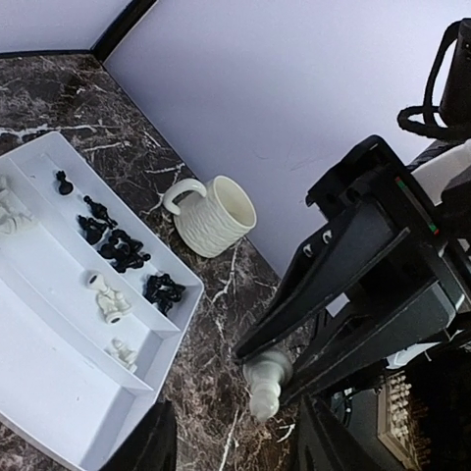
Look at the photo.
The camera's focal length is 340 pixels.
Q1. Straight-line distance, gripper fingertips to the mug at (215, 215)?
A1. The mug at (215, 215) is 37.4 centimetres away.

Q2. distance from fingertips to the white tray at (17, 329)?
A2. approx 24.1 centimetres

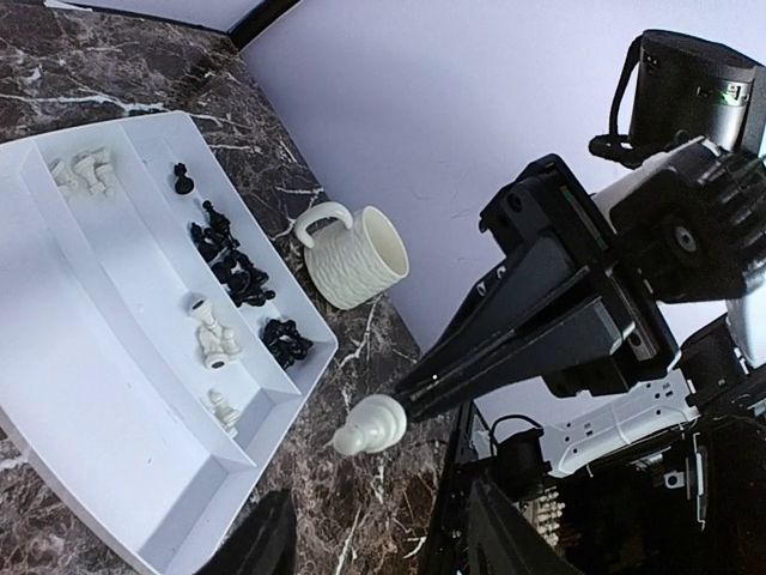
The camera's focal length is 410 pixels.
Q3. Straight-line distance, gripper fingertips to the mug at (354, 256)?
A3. The mug at (354, 256) is 35.2 centimetres away.

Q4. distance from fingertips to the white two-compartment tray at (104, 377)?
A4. approx 20.5 centimetres

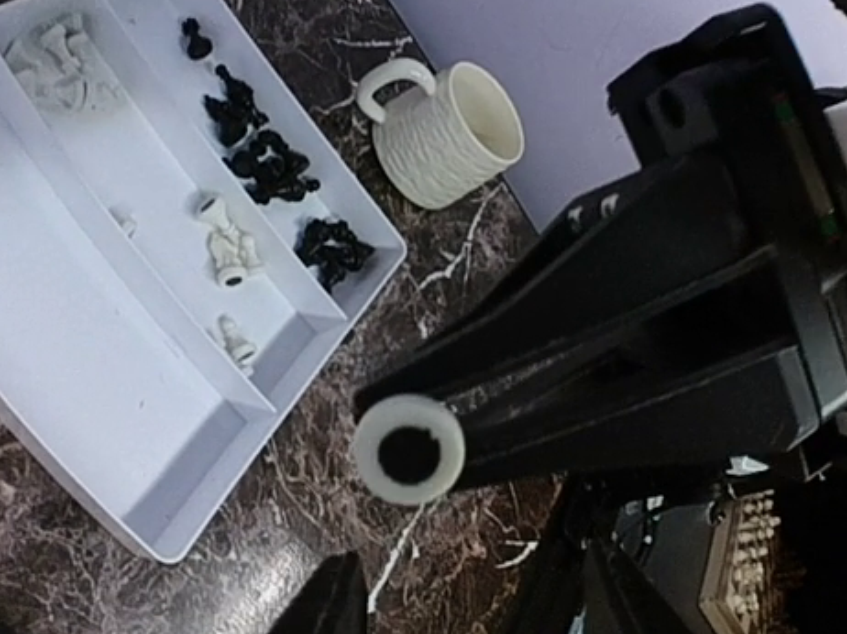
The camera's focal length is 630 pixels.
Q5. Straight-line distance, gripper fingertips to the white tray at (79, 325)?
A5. The white tray at (79, 325) is 26.1 centimetres away.

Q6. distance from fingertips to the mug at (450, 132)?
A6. approx 39.3 centimetres

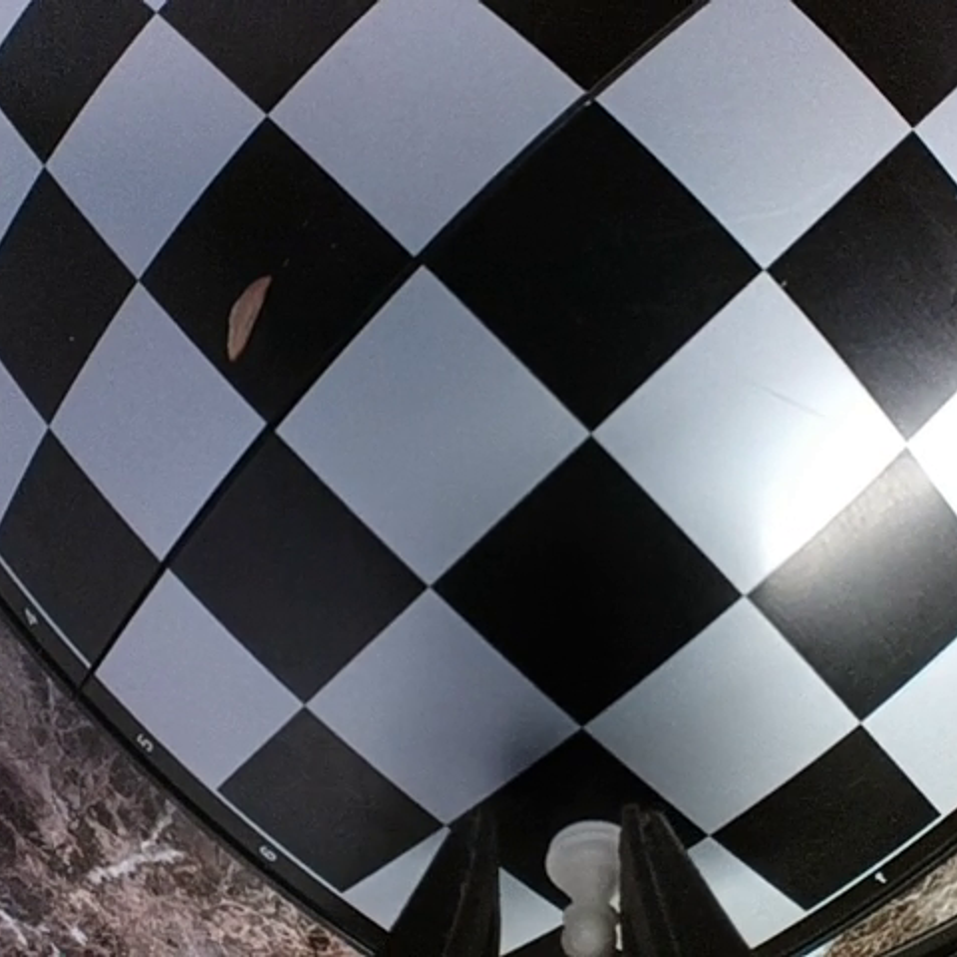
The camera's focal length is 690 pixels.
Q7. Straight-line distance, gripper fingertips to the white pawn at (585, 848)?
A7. The white pawn at (585, 848) is 0.7 centimetres away.

